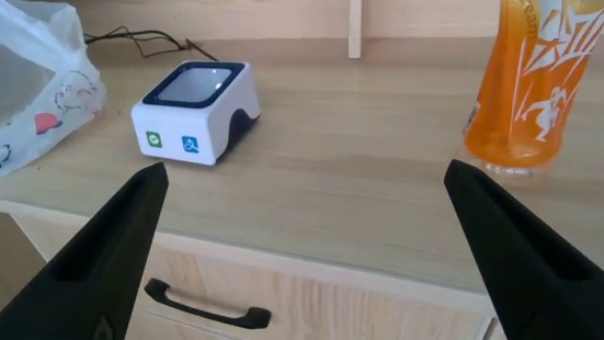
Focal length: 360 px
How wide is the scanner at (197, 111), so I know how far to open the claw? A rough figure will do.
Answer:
14 centimeters
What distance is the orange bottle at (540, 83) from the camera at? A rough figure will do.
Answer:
24 centimeters
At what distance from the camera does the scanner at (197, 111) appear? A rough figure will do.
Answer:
34 centimeters
